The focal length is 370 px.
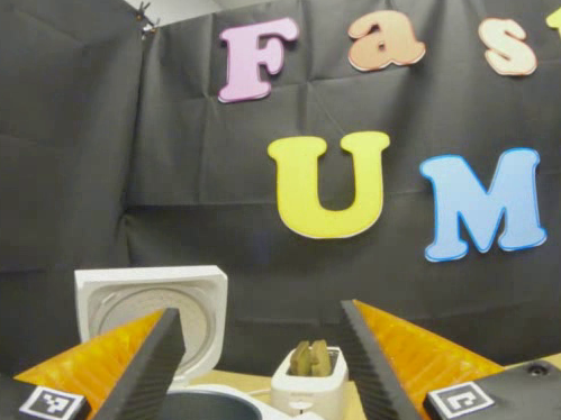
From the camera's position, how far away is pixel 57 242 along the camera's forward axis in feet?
3.155

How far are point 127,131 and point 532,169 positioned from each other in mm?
1400

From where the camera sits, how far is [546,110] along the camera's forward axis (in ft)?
2.632

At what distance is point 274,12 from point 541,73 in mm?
981

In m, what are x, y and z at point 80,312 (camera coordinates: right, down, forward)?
(-0.297, 0.193, 0.474)

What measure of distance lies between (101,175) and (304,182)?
708 mm

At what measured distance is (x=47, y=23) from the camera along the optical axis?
86.0 centimetres

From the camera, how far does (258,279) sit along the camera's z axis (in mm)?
1059

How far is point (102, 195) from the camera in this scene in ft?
3.785

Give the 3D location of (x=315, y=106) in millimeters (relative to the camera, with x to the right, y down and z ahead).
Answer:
(110, -358, 1055)

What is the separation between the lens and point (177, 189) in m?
1.189

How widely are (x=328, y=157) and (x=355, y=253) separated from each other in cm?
31.9

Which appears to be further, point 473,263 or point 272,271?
point 272,271

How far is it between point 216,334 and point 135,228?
2.419 ft

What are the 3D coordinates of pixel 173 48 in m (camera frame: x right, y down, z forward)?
(-0.444, -0.751, 1.304)

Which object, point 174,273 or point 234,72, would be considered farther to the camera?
point 234,72

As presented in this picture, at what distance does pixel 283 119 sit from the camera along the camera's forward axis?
1.086 metres

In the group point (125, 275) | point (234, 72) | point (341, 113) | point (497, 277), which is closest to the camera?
point (125, 275)

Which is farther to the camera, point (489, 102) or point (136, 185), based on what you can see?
point (136, 185)

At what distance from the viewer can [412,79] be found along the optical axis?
95.3 centimetres

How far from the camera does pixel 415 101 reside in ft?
3.107

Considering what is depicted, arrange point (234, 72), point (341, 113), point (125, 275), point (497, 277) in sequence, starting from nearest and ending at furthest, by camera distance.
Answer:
point (125, 275)
point (497, 277)
point (341, 113)
point (234, 72)

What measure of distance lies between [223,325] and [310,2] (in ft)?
3.997
